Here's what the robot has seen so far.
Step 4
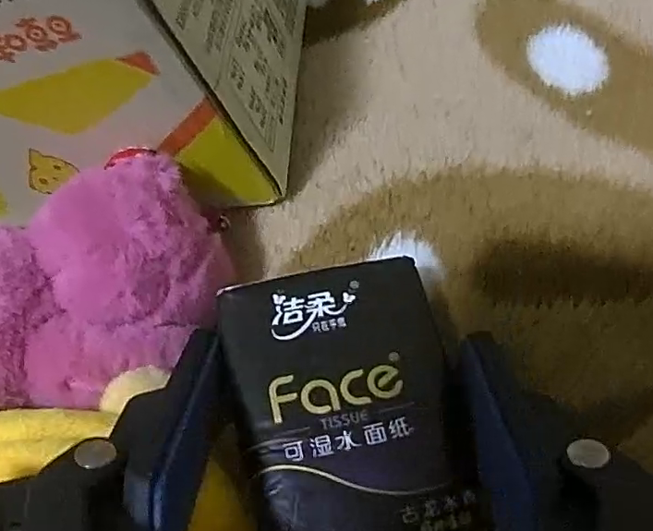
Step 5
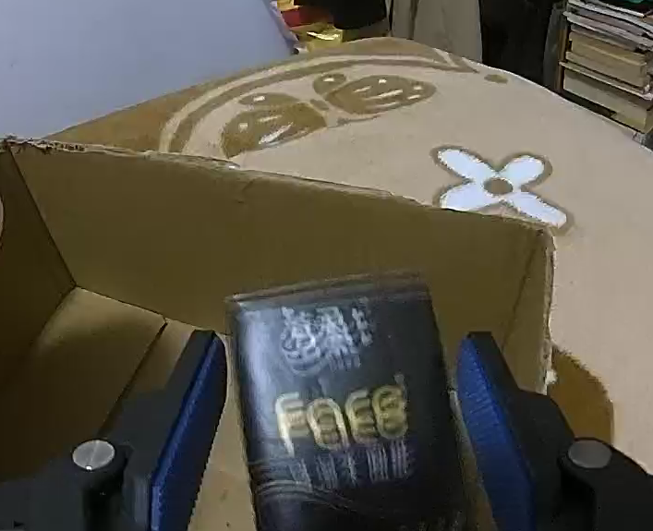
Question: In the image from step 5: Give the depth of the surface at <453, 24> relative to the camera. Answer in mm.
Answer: 1054 millimetres

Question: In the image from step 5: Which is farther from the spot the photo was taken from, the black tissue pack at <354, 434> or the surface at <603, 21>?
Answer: the surface at <603, 21>

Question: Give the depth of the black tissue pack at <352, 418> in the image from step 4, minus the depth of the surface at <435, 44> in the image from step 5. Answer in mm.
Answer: -999 millimetres

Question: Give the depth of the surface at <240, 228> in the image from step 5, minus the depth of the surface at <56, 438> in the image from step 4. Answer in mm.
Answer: 130 millimetres

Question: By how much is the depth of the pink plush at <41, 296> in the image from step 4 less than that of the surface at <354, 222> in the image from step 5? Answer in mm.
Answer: 80 millimetres

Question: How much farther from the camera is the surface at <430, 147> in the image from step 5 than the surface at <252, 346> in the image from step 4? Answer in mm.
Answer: 295 millimetres

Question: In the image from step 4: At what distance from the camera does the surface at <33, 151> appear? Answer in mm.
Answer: 143 millimetres

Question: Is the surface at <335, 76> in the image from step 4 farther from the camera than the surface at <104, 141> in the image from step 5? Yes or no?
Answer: no

